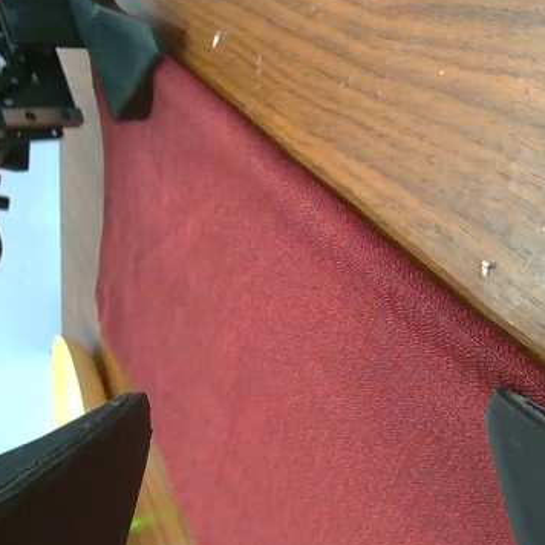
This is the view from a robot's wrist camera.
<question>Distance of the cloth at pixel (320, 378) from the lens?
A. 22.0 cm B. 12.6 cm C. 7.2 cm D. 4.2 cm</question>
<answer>A</answer>
